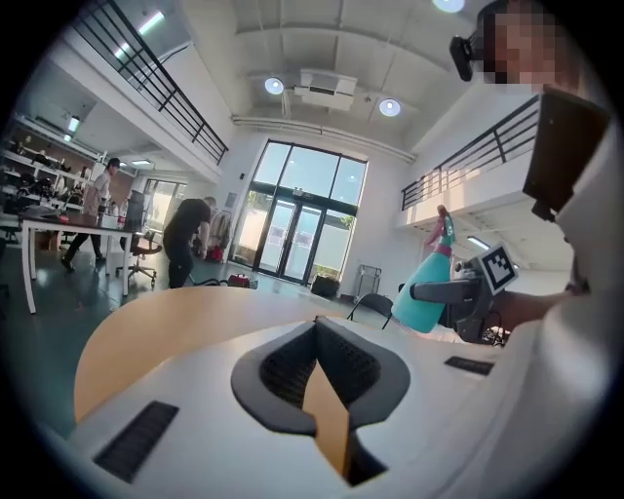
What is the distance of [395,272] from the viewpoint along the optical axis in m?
3.758

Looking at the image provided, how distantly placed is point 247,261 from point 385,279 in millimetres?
3935

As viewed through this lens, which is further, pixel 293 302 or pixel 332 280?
pixel 332 280

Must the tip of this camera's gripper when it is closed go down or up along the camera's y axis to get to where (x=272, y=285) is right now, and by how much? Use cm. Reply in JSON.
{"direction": "down", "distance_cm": 80.7}

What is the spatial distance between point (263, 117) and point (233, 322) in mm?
5244

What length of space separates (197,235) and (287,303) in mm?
4077

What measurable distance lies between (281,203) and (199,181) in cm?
278.9

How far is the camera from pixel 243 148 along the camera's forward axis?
12.429ft

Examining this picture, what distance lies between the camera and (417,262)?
3.787m

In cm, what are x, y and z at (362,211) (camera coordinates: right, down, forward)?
(130.6, -100.9, 383.7)

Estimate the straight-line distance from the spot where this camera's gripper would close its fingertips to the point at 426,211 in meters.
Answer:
3.365

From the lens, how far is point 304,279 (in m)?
4.008

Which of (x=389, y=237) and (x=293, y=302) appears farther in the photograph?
(x=389, y=237)

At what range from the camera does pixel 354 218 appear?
3999 millimetres

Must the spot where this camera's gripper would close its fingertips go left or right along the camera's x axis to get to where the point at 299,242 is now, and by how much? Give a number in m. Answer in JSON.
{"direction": "left", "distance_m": 0.403}

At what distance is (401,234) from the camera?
380.0 centimetres

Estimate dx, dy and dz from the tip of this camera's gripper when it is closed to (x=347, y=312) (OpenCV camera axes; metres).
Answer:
(0.660, 1.234, 2.659)

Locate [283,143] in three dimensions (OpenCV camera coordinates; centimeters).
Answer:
(-99.7, -338.1, 414.0)

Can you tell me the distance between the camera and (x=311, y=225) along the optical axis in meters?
4.075

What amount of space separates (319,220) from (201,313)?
150.85 inches

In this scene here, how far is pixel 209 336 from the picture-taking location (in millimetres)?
323

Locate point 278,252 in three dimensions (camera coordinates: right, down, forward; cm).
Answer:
(-100.1, 13.6, 406.1)

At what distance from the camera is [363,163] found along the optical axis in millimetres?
4089

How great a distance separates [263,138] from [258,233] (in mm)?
2979
